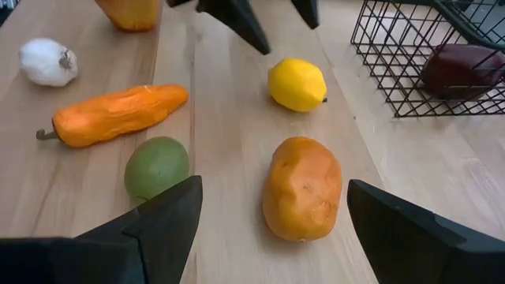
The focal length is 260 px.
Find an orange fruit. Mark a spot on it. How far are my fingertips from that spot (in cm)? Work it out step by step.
Where the fingertips would meet: at (279, 186), depth ≈ 10.9 cm
Orange fruit: at (302, 189), depth ≈ 18.2 cm
Forward = object depth - fingertip depth = 18.2 - 10.9 = 7.3 cm
Right of the fingertips ≈ 2.4 cm
Down from the fingertips ≈ 1.5 cm
Total distance = sqrt(forward^2 + right^2 + down^2) = sqrt(7.3^2 + 2.4^2 + 1.5^2) = 7.8 cm
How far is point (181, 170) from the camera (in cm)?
20.2
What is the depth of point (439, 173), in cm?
27.9
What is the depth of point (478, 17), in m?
0.529
